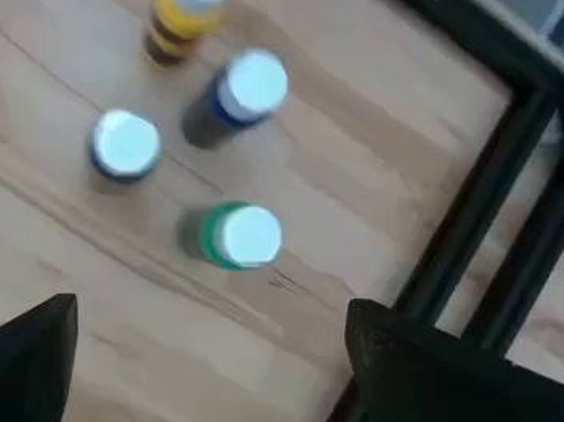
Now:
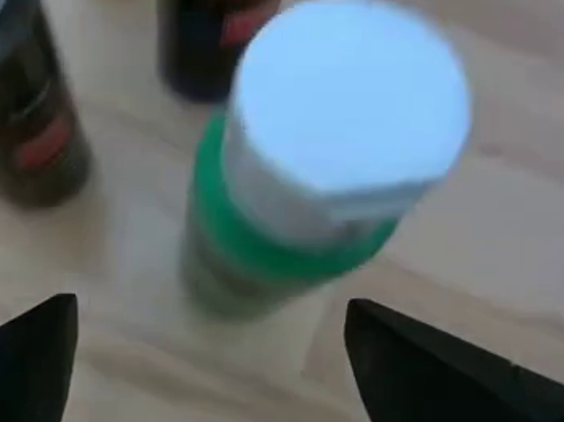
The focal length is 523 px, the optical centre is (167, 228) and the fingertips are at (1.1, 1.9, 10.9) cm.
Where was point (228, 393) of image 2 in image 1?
[193, 291]
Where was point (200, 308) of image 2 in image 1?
[182, 250]
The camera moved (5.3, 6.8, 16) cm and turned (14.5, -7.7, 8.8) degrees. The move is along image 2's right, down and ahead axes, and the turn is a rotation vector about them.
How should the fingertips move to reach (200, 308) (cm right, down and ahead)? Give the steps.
In image 1: (182, 250)
Lens distortion: small
Corrected for the turn = (182, 250) rotated by (-14.5, 7.7, -8.8) degrees = (269, 380)
Disparity in y = 380 - 308 = 72 px
Pixels from centre = 380 - 228 = 152 px
Depth = (focal length * move down - pixels from centre * move ahead) / disparity = (523 * 6.8 - 152 * 16) / 72 = (3556.4 - 2432) / 72 = 1124.4 / 72 = 15.6 cm
Right of the camera = (x - centre x) * depth / focal length = (200 - 167) * 15.6 / 523 = 1.0 cm
Down from the camera = (y - centre y) * depth / focal length = (308 - 228) * 15.6 / 523 = 2.4 cm
Offset = (right, down, depth) - fingertips = (1.0, 2.4, 15.6) - (1.1, 1.9, 10.9) = (-0.1, 0.5, 4.7) cm
Between the fingers? no
